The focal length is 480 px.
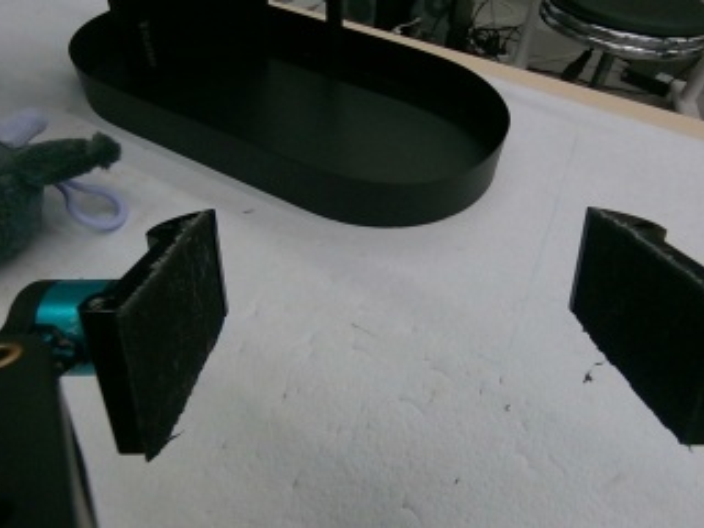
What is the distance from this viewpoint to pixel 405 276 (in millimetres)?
230

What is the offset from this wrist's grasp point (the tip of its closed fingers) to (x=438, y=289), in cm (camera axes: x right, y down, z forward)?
(3.0, 0.6, 11.3)

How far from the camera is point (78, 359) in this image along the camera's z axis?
0.077 metres

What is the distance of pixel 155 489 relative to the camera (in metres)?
0.160

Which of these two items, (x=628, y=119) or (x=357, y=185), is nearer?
(x=357, y=185)

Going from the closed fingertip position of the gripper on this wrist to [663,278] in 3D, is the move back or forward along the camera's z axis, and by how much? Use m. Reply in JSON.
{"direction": "back", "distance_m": 0.030}

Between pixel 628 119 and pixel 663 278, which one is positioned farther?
pixel 628 119

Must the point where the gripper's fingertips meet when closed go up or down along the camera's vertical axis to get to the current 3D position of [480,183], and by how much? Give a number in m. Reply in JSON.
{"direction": "up", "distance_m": 0.050}

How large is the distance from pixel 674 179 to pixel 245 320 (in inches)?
10.94

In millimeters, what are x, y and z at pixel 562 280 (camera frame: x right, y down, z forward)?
(104, 8, 234)

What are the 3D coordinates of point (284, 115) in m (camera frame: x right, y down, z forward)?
(-0.045, -0.100, 0.321)

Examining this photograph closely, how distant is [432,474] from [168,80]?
313mm

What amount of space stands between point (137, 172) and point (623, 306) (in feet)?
0.843

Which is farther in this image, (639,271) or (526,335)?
(526,335)

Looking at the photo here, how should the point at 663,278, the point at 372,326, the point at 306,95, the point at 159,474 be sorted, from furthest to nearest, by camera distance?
the point at 306,95 > the point at 372,326 > the point at 159,474 > the point at 663,278

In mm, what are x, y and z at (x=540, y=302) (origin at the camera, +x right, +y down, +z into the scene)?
(89, 18, 223)

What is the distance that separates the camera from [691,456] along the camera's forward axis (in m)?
0.176

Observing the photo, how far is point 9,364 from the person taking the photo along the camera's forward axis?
0.209 feet

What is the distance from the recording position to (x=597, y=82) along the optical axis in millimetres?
996

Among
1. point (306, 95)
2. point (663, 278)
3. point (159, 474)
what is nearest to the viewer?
point (663, 278)

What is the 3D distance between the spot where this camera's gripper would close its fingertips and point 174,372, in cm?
5.2

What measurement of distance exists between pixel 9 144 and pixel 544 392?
0.247 meters

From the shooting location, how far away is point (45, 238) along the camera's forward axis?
0.234m

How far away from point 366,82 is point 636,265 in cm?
30.0

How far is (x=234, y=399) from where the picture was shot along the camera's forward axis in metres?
0.183

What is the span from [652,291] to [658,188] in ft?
0.827

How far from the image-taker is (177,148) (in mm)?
282
